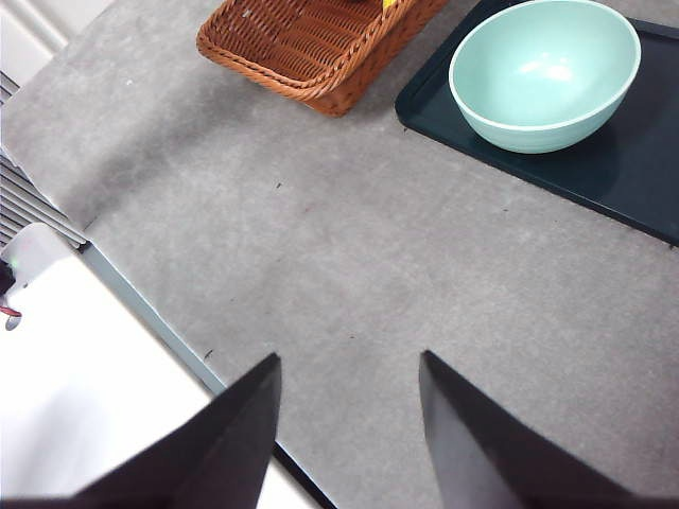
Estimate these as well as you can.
- How far away from the viewer does the surface at (62, 103) sit?
A: 624 millimeters
B: 2985 millimeters
C: 1772 millimeters
D: 1052 millimeters
- A: 624 millimeters
- Okay, the bowl at (546, 72) versus the surface at (296, 462): which one's closer to the camera?
A: the surface at (296, 462)
B: the bowl at (546, 72)
- A: the surface at (296, 462)
- which of the surface at (645, 195) and the surface at (361, 221) does the camera see from farther away
A: the surface at (361, 221)
B: the surface at (645, 195)
- A: the surface at (361, 221)
